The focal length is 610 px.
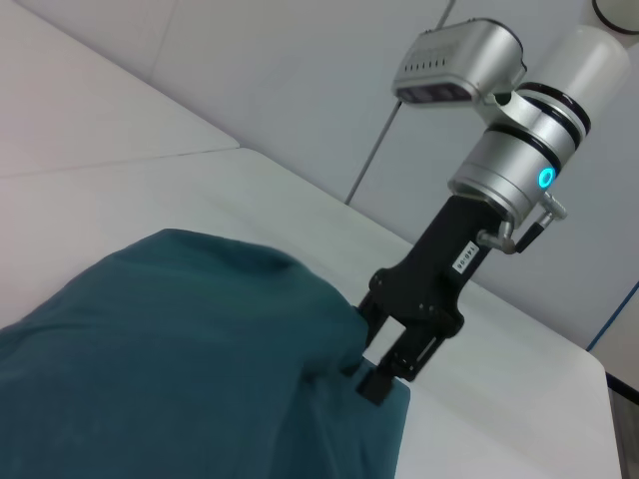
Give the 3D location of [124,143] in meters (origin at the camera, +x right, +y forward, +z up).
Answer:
(-0.220, 0.715, 0.117)

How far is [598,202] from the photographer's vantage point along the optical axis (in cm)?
77.2

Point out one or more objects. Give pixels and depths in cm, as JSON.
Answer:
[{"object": "shirt", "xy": [181, 349], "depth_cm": 40.7}]

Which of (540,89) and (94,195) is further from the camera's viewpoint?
(94,195)

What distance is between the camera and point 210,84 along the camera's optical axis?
941mm

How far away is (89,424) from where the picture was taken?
32.9 centimetres

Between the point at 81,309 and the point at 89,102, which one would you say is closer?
the point at 81,309

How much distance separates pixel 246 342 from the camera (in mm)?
440

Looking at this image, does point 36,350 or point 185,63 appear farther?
point 185,63

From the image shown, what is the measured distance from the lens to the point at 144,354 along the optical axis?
0.390m

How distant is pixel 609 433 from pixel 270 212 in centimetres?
43.3

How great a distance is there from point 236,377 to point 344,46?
58.1cm

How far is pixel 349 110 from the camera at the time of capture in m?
0.866

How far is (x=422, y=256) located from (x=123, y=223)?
0.932ft

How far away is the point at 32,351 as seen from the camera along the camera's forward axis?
0.356 meters

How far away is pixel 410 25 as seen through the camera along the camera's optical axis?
80.9cm

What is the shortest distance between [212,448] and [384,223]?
0.574 meters

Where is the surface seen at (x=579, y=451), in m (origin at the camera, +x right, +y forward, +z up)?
(0.241, 0.556, -0.189)
